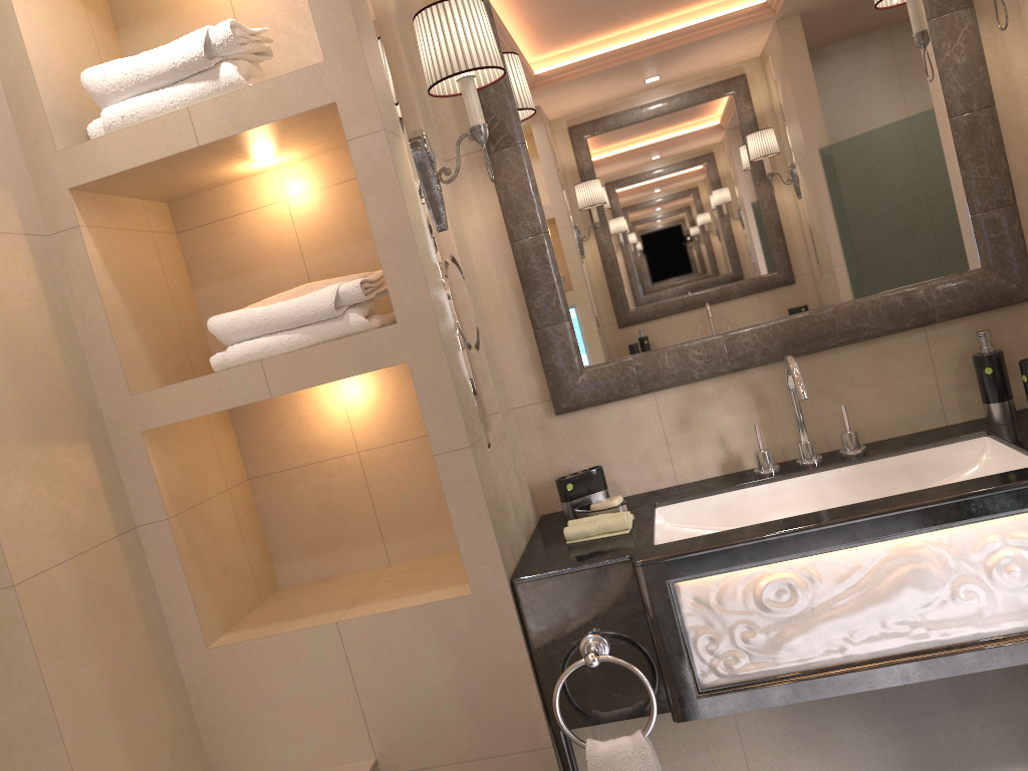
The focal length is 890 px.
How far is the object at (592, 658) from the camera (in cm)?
174.9
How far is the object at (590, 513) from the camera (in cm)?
206.1
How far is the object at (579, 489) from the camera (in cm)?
215.4
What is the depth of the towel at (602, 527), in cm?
195.9
